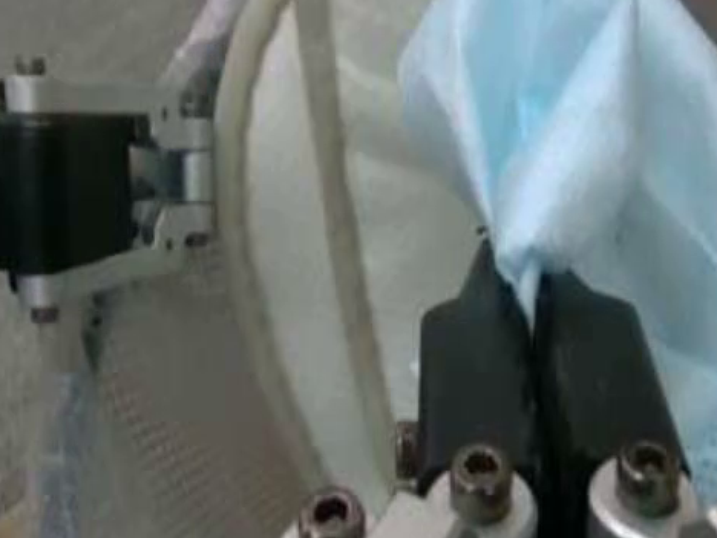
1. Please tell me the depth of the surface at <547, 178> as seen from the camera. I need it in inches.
4.8 in.
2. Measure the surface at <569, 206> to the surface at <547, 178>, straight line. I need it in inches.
My estimate is 0.2 in.
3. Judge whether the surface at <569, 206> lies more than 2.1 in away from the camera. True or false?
True.
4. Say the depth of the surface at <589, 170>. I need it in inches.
Around 4.7 in.
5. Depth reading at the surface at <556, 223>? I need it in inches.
Estimated at 4.7 in.
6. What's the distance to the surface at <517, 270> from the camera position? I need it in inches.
It's roughly 4.9 in from the lens.
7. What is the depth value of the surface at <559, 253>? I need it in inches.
It's roughly 4.8 in from the lens.
